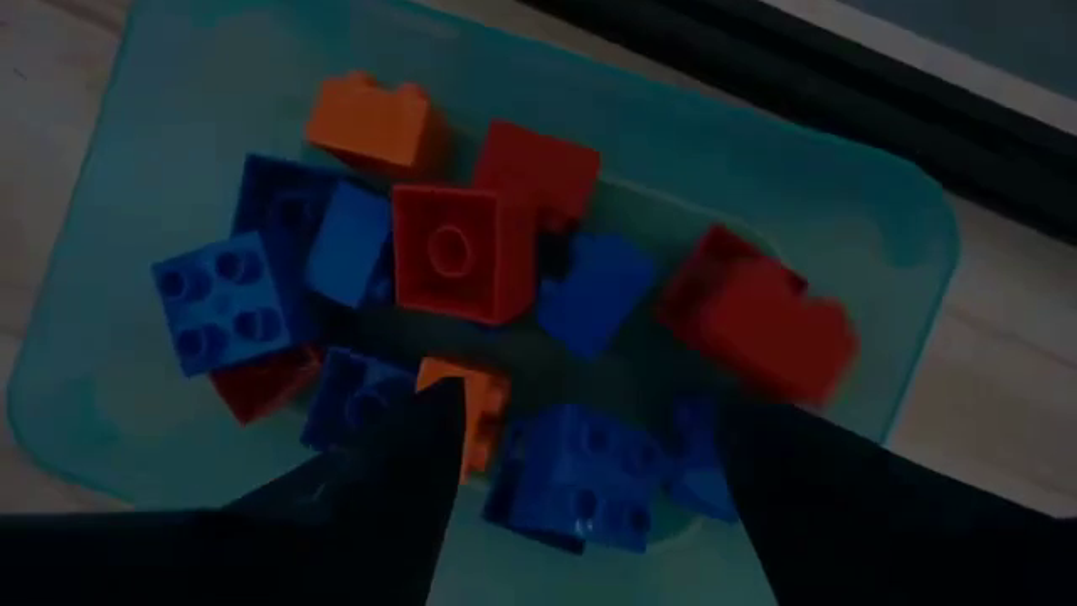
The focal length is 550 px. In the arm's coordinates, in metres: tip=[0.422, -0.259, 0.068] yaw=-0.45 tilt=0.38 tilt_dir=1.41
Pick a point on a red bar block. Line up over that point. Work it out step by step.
Red bar block: at (256, 386)
Where the gripper would land: (600, 367)
Offset right in the picture: about -0.100 m
Offset up in the picture: about -0.005 m
Picture right, in the arm's axes = (cos(yaw), sin(yaw)) = (cos(-0.45), sin(-0.45)) = (0.900, -0.435)
Picture up, in the arm's axes = (-sin(yaw), cos(yaw)) = (0.435, 0.900)
Move = offset right * picture right + offset up * picture up = -0.100 * (0.900, -0.435) + (-0.005) * (0.435, 0.900) = (-0.092, 0.039) m
Goal = tip + move = (0.422, -0.259) + (-0.092, 0.039) = (0.330, -0.220) m
Distance to move = sqrt((-0.092)^2 + 0.039^2) = 0.100 m
Lined up to begin with (within 0.02 m)? 0.100 >= 0.02, so no
